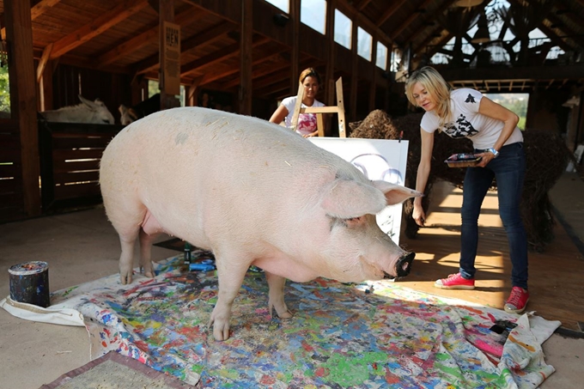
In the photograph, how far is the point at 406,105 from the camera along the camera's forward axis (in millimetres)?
15695

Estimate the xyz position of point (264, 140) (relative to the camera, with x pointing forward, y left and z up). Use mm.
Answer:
(2021, 133, 266)

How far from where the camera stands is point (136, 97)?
406 inches

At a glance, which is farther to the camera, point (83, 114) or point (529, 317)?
point (83, 114)

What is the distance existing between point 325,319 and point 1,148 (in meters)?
4.04

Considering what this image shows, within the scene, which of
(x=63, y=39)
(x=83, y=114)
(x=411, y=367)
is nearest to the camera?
(x=411, y=367)

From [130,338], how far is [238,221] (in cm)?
82

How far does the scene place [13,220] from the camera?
453 cm

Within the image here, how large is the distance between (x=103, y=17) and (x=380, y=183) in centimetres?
716

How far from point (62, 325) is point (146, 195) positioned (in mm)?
845

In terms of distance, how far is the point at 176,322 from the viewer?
2312 mm

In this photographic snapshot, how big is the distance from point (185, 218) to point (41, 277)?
984mm

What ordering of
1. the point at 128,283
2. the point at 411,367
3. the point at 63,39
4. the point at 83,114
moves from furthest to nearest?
the point at 63,39
the point at 83,114
the point at 128,283
the point at 411,367

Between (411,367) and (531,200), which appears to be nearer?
(411,367)

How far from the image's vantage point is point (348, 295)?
283 centimetres

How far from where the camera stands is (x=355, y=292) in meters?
2.90

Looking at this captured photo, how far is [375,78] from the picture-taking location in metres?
14.8

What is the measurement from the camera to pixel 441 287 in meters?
3.09

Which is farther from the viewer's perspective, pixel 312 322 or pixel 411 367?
pixel 312 322

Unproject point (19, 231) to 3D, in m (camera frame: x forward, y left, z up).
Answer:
(4.12, 2.73, -0.37)

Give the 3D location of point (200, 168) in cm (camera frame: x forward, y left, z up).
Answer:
(207, 46, 13)

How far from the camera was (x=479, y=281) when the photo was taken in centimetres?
331

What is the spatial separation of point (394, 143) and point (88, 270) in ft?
8.41
